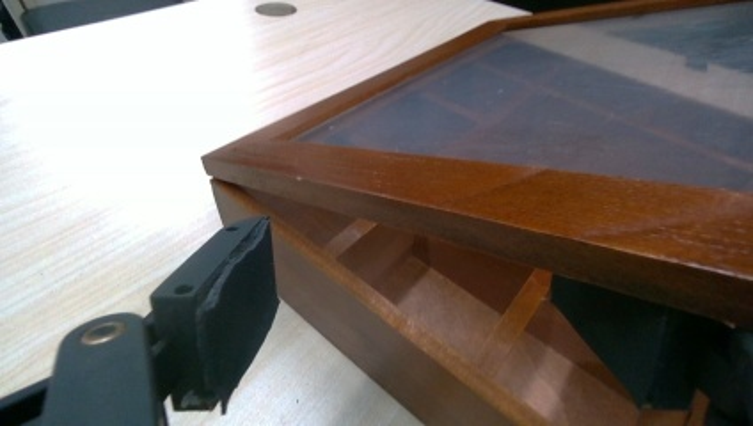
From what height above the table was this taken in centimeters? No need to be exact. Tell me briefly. It's 17 centimetres up.
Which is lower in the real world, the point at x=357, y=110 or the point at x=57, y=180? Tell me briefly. The point at x=57, y=180 is lower.
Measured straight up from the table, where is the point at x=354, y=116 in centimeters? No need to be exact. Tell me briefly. Its height is 5 centimetres.
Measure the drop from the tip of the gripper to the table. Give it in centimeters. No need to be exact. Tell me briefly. I'd estimate 8 centimetres.
